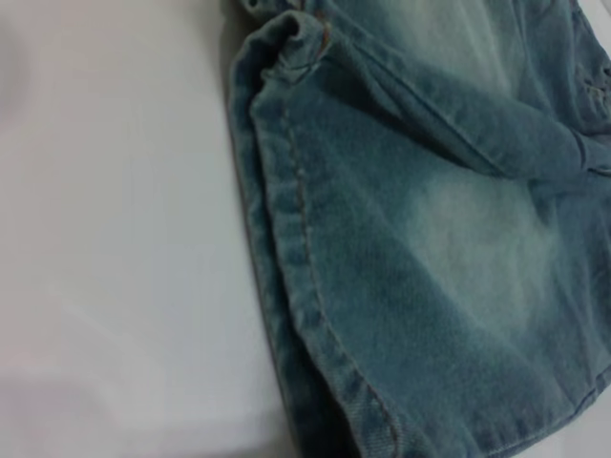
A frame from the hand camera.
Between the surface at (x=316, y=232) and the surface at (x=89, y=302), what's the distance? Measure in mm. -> 81 millimeters.
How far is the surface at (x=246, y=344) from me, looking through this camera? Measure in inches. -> 6.9 inches.
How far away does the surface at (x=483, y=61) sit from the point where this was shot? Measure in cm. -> 34.2 centimeters.
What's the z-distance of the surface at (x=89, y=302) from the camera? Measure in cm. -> 14.2 centimeters.
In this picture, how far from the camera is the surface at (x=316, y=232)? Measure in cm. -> 19.7 centimeters.
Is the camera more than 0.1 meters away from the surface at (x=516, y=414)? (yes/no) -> Yes.
